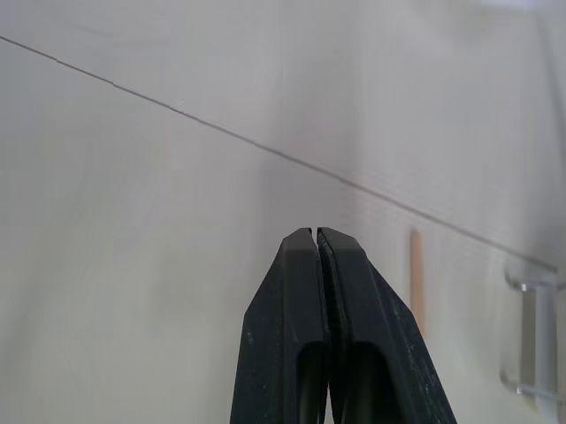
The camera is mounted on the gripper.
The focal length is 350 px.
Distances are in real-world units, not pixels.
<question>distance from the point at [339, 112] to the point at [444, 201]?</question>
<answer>0.081 meters</answer>
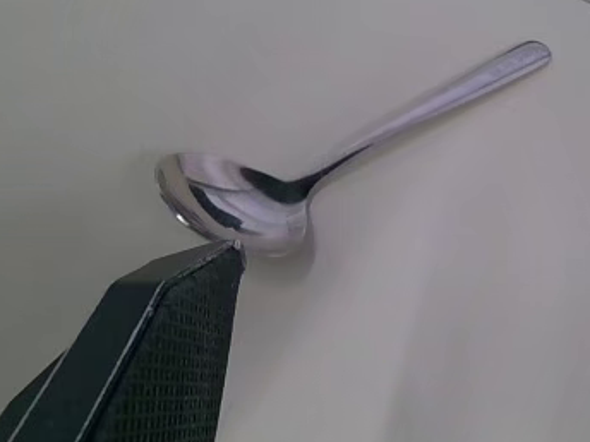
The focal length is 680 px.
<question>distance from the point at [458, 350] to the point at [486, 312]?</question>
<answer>0.016 meters</answer>
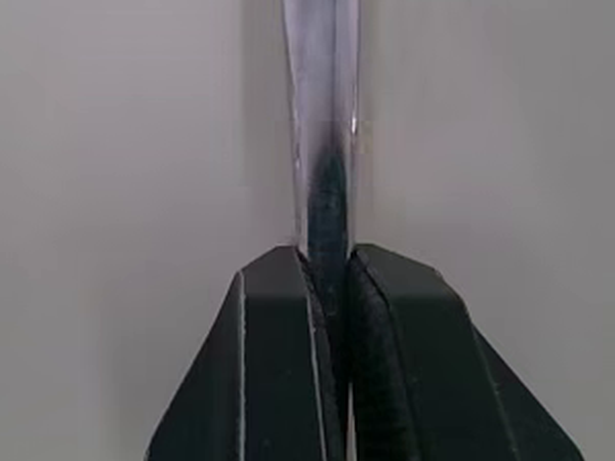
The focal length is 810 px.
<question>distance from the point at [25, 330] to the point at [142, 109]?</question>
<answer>0.035 meters</answer>
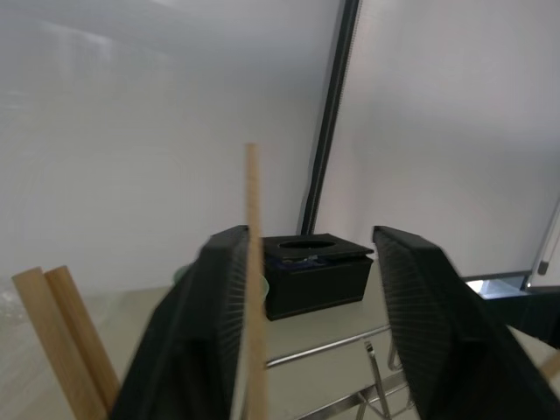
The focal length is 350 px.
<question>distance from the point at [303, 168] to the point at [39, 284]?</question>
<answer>0.788 meters</answer>
